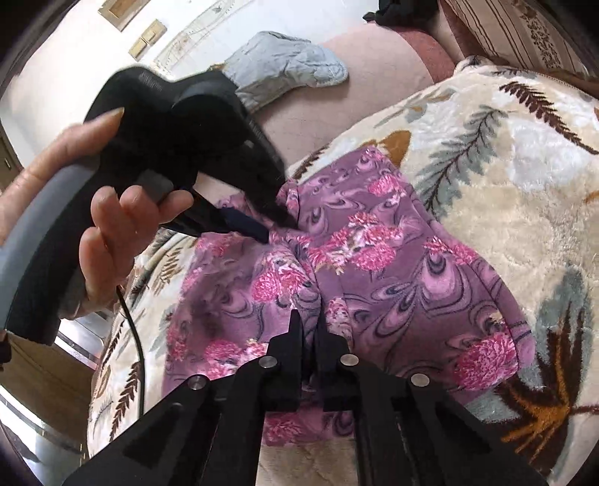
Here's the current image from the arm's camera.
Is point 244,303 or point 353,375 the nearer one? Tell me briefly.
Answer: Point 353,375 is closer to the camera.
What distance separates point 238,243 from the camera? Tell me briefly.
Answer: It's 22.0 centimetres away.
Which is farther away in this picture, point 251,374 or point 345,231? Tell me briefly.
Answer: Point 345,231, by depth.
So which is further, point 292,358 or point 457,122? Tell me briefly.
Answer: Point 457,122 sits farther back.
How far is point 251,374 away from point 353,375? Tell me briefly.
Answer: I'd say 3.5 centimetres.
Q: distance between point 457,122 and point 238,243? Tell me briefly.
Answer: Roughly 27.7 centimetres.
